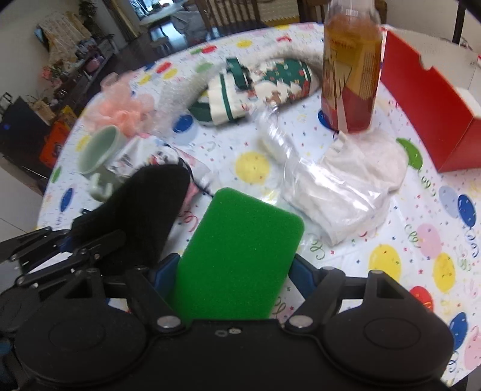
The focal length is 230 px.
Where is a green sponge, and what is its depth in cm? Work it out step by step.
Location: (240, 256)
Edges: (187, 246), (282, 285)
Size in the image = √((282 - 187)² + (285 - 246)²) = 103 px
Real size ≈ 6.2 cm
Distance from the camera = focal length · real size / size in the image = 230 · 6.2 / 103 = 13.8 cm
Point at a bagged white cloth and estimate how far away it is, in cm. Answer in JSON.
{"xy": [346, 192], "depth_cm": 19.4}
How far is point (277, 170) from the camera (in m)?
0.254
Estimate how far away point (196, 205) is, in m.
0.260
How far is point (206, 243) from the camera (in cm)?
13.4
